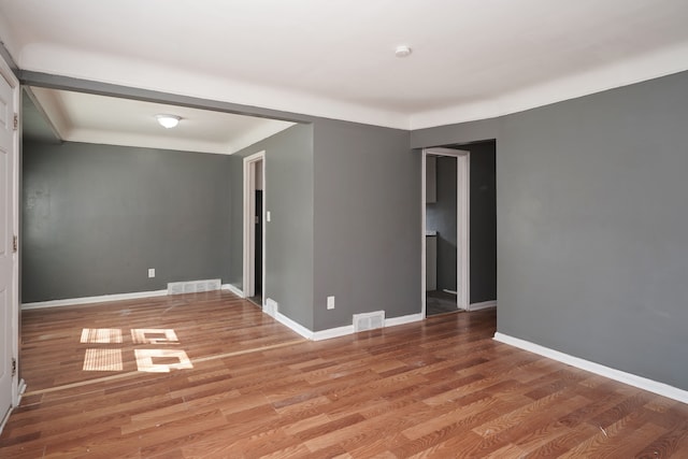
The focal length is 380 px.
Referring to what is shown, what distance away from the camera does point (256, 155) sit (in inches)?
201

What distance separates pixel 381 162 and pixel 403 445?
2.82 metres

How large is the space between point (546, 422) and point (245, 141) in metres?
4.77

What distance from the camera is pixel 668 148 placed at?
260 centimetres

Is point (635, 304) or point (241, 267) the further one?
point (241, 267)

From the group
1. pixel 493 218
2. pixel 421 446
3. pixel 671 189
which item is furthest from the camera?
pixel 493 218

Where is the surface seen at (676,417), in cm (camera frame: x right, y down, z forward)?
(202, 114, 234)

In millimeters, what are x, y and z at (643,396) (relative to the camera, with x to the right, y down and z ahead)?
(2029, 1129, 2602)

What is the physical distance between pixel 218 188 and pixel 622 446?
569 centimetres

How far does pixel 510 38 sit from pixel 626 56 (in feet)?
3.10

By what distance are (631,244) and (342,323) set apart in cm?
255

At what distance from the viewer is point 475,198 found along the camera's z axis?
5.07m

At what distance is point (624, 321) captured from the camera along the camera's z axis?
2.84 metres

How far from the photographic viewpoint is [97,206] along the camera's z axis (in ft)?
17.4

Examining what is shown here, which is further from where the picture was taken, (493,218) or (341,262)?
(493,218)

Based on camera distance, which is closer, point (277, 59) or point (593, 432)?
point (593, 432)

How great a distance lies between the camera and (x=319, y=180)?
12.4 feet

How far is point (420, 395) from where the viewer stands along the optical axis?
261 cm

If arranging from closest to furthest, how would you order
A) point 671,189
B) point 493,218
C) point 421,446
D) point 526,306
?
point 421,446 < point 671,189 < point 526,306 < point 493,218

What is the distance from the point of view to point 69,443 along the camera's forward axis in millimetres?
2039

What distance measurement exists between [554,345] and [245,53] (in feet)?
11.1

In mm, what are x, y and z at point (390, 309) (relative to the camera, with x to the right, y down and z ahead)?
(520, 884, 4266)

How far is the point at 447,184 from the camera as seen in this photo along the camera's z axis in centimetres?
594
